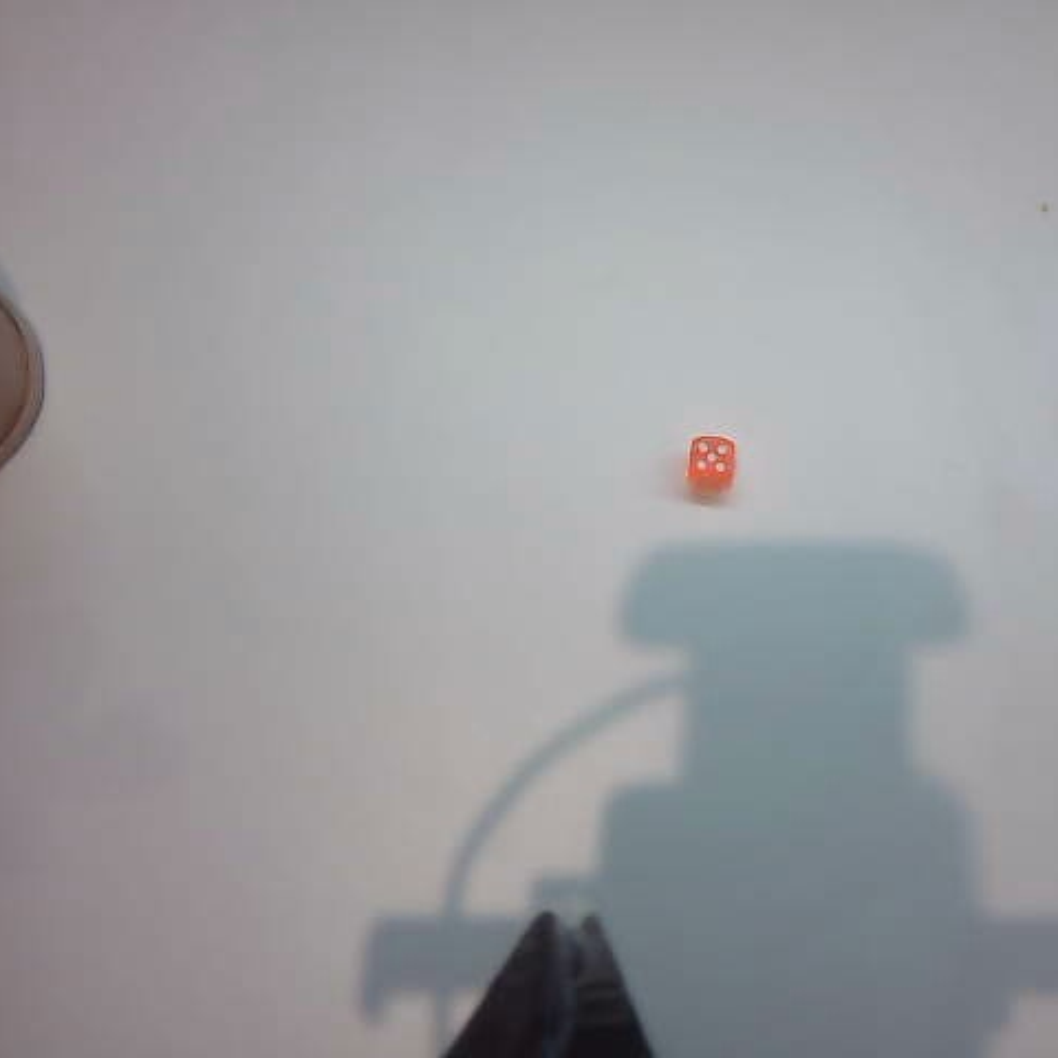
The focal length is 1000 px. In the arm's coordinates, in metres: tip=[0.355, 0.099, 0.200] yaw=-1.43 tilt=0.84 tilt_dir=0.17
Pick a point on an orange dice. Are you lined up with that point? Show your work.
Orange dice: pixel (708, 463)
Spot straight below the gripper: (650, 861)
Offset right in the image ≈ 0.014 m
Offset up in the image ≈ 0.101 m
Image right, in the arm's axes = (cos(yaw), sin(yaw)) = (cos(-1.43), sin(-1.43)) = (0.140, -0.990)
Image up, in the arm's axes = (-sin(yaw), cos(yaw)) = (0.990, 0.140)
Move = offset right × image right + offset up × image up = 0.014 × (0.140, -0.990) + 0.101 × (0.990, 0.140) = (0.102, 0.000) m
Goal = tip + move = (0.355, 0.099) + (0.102, 0.000) = (0.457, 0.099) m
Distance to move = √(0.102² + 0.000²) = 0.102 m
Lined up (within 0.02 m)? 0.102 ≥ 0.02, so no
